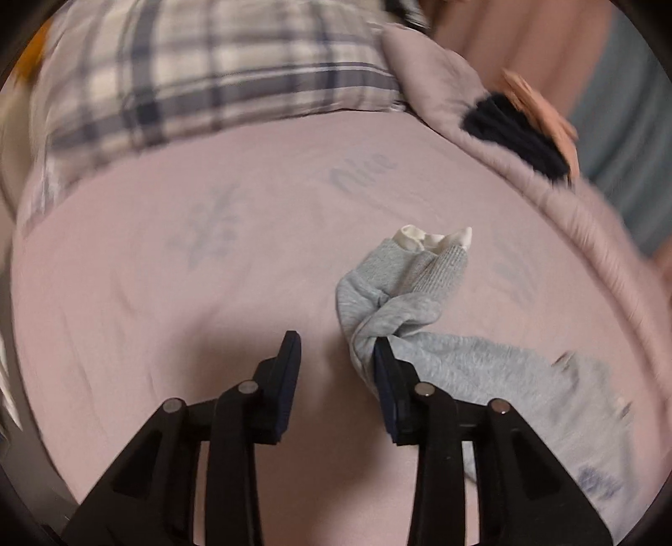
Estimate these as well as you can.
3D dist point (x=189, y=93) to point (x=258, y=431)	0.314 metres.
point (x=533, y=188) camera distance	0.400 metres.
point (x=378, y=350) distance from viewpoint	0.105 metres.
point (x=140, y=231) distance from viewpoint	0.167 metres.
